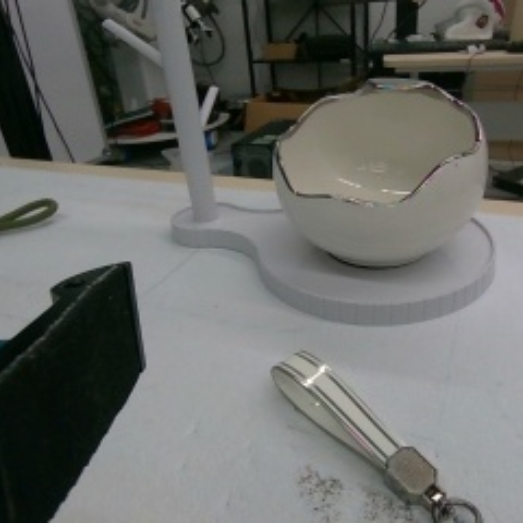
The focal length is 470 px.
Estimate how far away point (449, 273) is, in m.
0.300
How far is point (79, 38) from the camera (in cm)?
230.5
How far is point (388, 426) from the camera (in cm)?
21.4
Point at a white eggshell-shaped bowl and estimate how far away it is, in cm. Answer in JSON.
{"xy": [380, 177], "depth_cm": 35.4}
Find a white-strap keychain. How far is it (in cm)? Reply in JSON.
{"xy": [308, 382], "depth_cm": 21.7}
